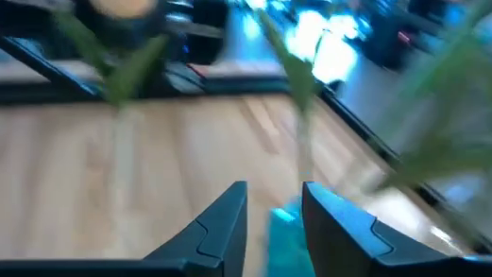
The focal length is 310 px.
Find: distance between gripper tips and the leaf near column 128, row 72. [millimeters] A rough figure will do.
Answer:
It measures 171 millimetres.
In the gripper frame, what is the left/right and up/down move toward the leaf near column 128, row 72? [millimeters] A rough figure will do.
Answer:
The in-plane displacement from the gripper axis to the leaf near column 128, row 72 amounts to 102 millimetres to the left and 26 millimetres up.
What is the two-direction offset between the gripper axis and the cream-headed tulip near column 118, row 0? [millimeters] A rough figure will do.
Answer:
You'd move 106 millimetres to the left and 76 millimetres up.
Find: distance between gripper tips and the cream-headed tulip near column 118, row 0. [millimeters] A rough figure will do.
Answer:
It measures 193 millimetres.
